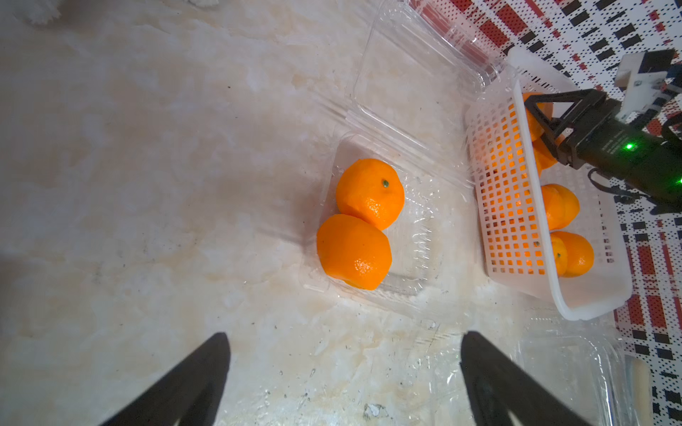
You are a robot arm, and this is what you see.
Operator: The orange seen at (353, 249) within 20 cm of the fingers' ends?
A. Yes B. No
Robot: A
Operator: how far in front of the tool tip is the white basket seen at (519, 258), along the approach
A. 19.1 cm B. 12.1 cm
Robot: A
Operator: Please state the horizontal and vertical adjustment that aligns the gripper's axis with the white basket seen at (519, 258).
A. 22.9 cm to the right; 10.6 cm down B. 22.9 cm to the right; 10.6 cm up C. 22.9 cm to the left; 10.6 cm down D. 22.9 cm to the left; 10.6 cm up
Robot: A
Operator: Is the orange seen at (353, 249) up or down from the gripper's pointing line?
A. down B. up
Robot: A
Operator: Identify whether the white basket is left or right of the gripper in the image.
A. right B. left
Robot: A
